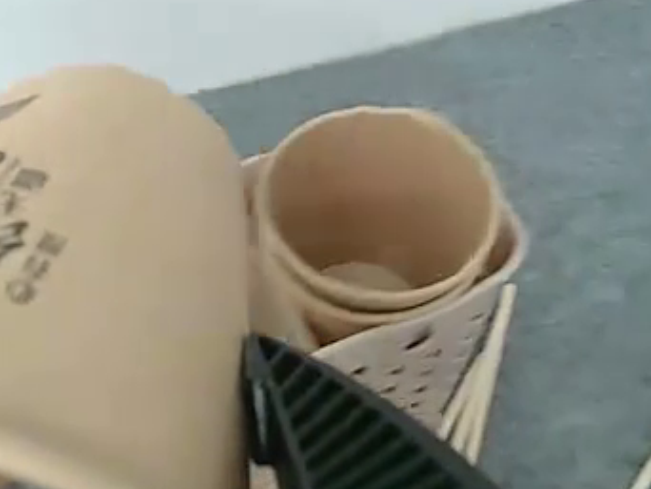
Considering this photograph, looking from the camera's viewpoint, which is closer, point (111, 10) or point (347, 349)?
point (347, 349)

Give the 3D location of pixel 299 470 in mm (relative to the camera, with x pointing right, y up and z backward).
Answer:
(-3, -26, -100)

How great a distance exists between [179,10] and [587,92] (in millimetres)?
256

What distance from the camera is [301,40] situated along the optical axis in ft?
1.811

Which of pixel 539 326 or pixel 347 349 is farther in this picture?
pixel 539 326

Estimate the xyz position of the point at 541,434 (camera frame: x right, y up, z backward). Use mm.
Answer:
(101, -89, -409)

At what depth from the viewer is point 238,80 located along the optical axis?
1.812 feet

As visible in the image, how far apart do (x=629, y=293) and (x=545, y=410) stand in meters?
0.085

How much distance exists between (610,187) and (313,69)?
195mm

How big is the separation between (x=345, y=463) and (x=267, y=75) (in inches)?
18.79

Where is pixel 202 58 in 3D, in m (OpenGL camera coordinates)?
(-0.077, 0.117, -0.532)

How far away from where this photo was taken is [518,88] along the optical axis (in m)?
0.539

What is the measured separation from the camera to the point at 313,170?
0.323m

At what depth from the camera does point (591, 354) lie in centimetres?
43.3

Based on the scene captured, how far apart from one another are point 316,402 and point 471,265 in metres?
0.176

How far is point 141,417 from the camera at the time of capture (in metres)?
0.097

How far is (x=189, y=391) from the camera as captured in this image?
10.7 cm

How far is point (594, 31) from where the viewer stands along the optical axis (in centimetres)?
57.0

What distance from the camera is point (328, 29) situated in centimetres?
55.3

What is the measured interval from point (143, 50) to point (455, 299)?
0.308 meters
